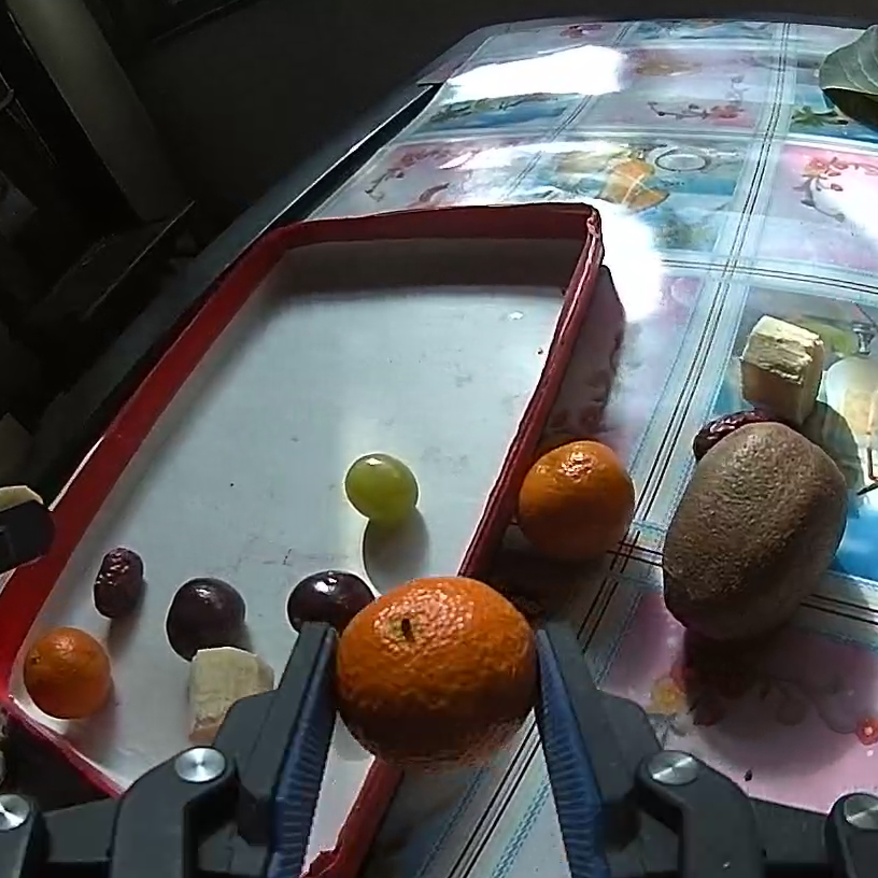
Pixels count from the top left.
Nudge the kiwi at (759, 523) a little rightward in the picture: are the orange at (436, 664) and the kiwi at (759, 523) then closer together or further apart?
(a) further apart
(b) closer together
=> (a)
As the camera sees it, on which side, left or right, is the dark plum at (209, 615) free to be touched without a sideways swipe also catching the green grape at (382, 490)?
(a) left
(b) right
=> (a)
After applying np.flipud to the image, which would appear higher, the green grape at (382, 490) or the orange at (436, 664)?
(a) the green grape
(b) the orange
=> (b)
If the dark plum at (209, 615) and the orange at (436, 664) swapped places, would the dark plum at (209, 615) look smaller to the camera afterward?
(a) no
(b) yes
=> (a)
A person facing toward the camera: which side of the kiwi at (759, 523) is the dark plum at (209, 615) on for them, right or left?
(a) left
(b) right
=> (b)
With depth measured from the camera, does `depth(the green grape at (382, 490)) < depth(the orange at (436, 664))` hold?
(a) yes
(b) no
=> (b)
